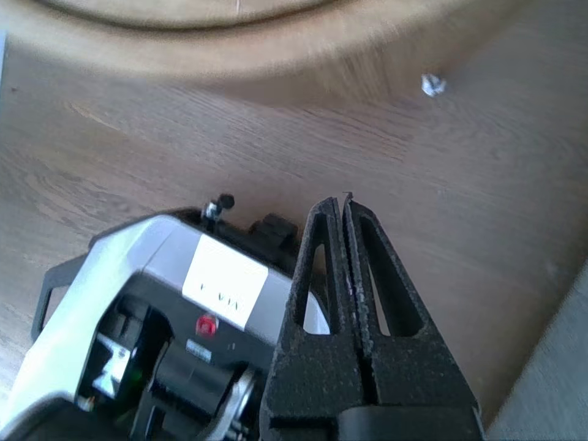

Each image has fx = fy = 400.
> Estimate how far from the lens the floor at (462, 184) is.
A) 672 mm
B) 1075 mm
A
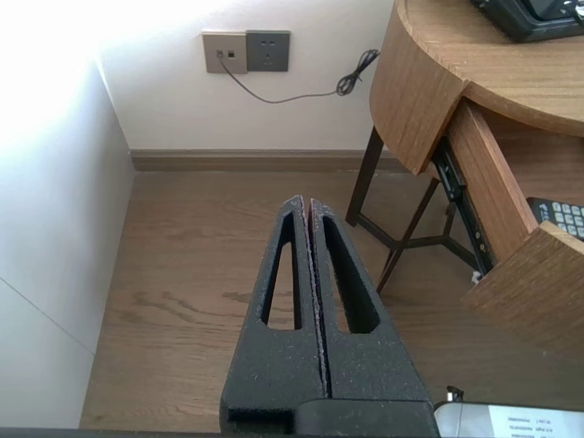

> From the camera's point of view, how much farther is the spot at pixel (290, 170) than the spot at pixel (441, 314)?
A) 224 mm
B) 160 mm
A
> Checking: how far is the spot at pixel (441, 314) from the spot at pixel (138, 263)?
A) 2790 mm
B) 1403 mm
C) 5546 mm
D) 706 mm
D
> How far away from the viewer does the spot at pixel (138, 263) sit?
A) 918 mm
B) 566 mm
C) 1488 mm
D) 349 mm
A
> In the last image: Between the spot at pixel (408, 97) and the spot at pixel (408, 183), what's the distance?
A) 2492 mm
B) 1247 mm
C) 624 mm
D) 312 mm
C
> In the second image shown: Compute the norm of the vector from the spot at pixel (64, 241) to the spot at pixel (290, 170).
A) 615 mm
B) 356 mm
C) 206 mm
A
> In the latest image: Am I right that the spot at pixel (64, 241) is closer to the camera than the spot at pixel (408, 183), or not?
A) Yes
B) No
A
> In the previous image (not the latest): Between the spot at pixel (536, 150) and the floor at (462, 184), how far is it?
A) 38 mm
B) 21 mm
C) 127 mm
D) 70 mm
C
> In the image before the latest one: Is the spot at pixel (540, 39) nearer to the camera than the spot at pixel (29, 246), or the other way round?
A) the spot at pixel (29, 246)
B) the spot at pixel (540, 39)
B
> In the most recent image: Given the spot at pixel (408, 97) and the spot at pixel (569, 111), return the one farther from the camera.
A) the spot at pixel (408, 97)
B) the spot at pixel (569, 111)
A
